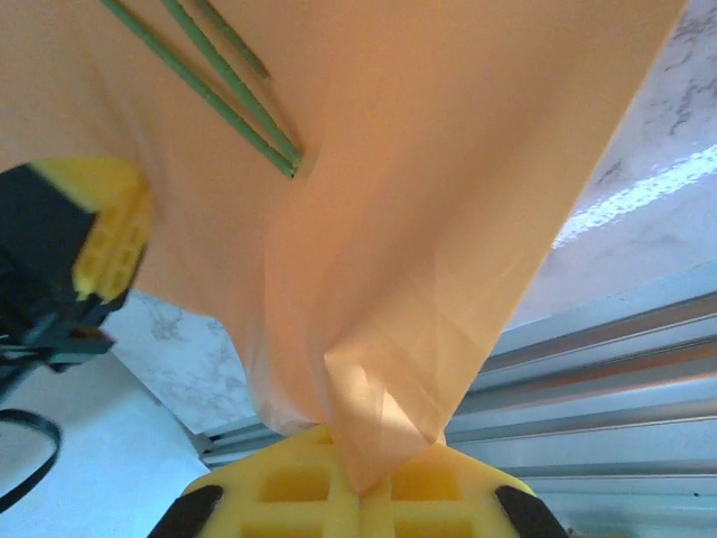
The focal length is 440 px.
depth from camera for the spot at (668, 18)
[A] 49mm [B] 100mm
B
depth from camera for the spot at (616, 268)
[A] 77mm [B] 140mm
B
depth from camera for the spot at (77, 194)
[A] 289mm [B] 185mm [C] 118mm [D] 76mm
B
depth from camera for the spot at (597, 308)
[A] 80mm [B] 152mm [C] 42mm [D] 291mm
B
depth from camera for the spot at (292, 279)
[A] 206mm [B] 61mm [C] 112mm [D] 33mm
A
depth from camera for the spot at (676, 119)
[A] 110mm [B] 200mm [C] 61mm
A
